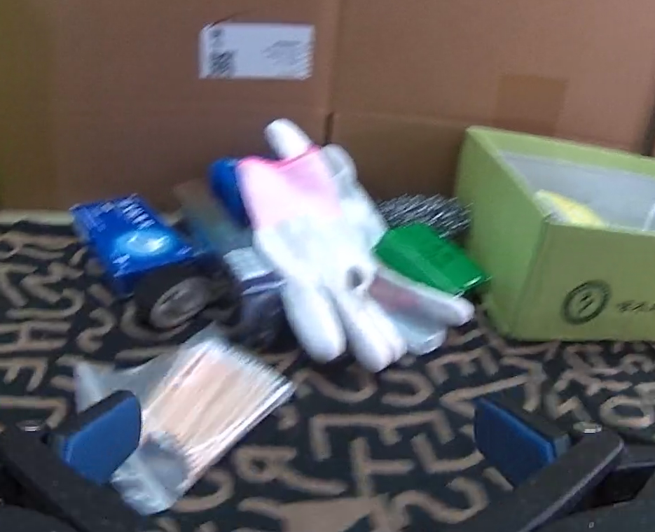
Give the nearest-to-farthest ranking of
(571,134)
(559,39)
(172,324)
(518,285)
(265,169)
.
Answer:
(172,324) < (518,285) < (265,169) < (559,39) < (571,134)

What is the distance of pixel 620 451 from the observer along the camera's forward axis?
8.1 centimetres

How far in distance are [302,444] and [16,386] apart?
150 mm

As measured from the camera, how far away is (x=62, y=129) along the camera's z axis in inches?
14.41

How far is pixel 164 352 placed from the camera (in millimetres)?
272

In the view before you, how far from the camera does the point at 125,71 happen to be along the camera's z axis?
1.156 feet

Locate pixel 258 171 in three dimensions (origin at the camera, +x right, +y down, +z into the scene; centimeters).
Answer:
(-4.5, -6.2, 33.9)

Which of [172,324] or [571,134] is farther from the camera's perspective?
[571,134]

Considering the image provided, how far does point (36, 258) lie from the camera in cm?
32.9

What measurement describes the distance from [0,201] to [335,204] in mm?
290

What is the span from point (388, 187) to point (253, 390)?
24.9cm

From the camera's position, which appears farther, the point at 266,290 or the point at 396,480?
the point at 266,290

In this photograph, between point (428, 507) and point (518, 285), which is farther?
point (518, 285)

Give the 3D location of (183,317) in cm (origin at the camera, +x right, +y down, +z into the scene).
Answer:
(-8.3, 3.0, 29.4)

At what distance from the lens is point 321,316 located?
264 millimetres

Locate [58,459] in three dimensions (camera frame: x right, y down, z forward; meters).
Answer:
(-0.048, 0.035, 0.080)

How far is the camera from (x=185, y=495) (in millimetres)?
198

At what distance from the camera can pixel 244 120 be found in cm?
39.0

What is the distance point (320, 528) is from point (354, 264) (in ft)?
0.474

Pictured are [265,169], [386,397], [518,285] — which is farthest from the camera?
[265,169]

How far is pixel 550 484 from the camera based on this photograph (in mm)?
74

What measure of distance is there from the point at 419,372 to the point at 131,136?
27.8cm

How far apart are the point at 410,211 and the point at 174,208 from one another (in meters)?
0.191
